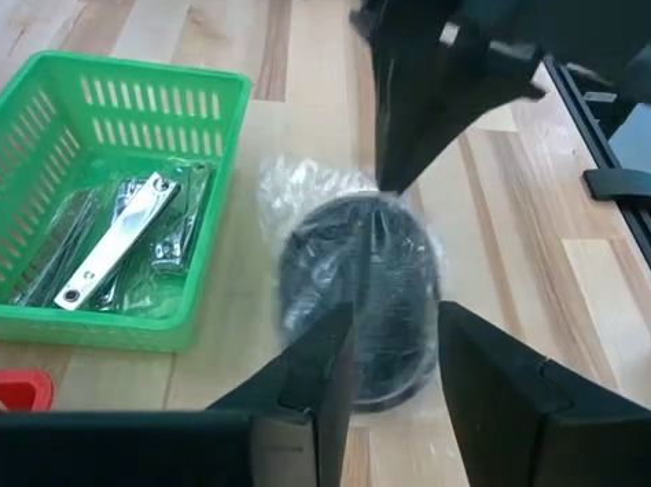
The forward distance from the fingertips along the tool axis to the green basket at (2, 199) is 102 millimetres.
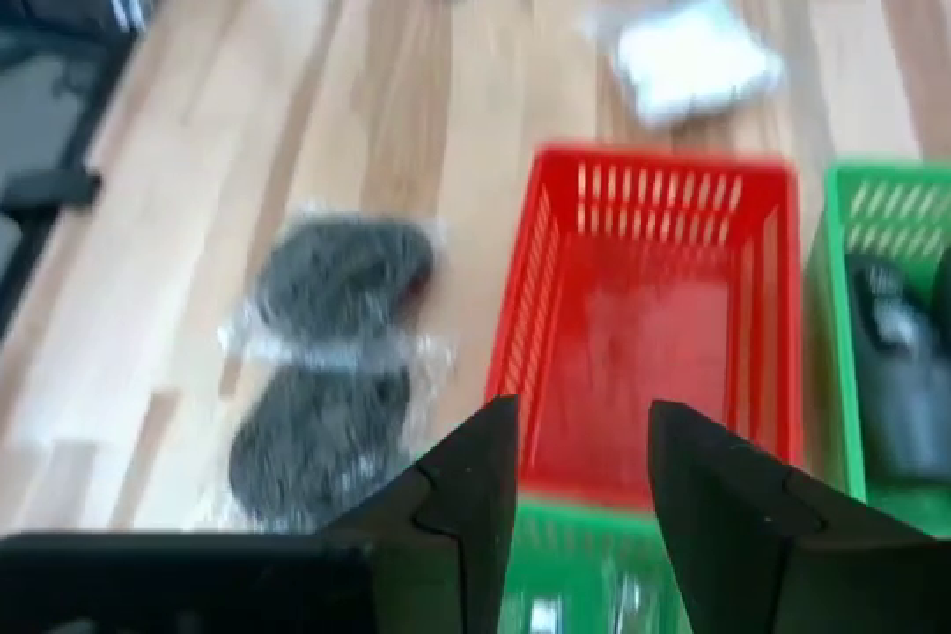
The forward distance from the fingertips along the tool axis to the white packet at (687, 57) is 251 millimetres.
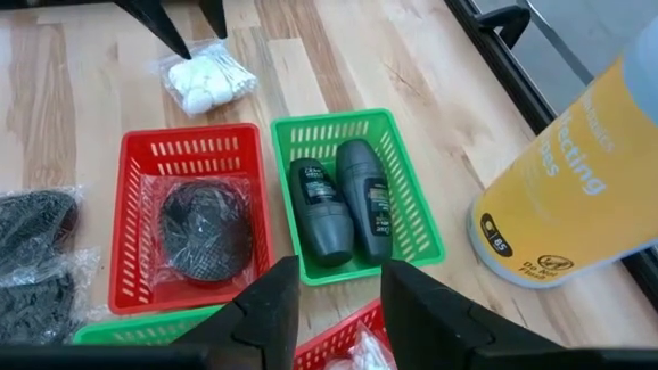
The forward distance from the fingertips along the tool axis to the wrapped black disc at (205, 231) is 183 millimetres.
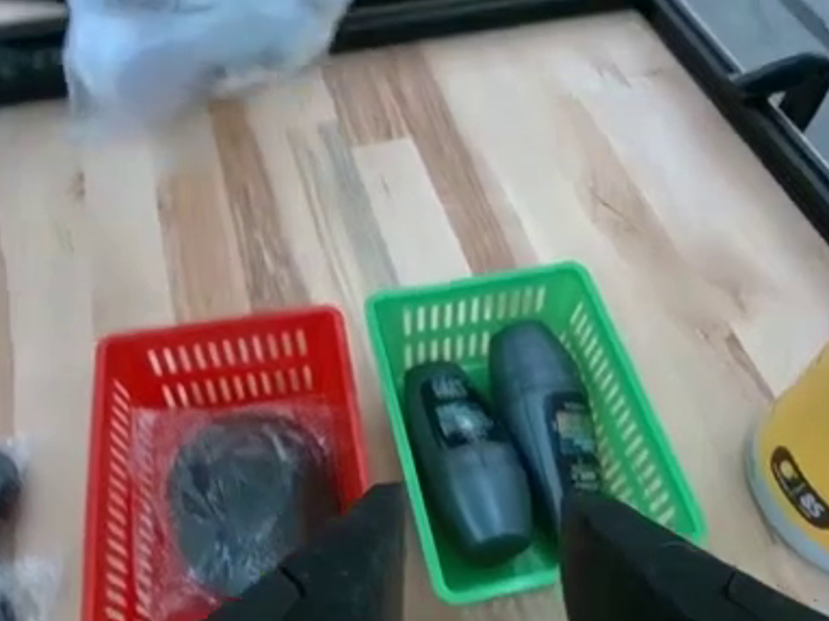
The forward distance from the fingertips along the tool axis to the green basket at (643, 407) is 193 millimetres.
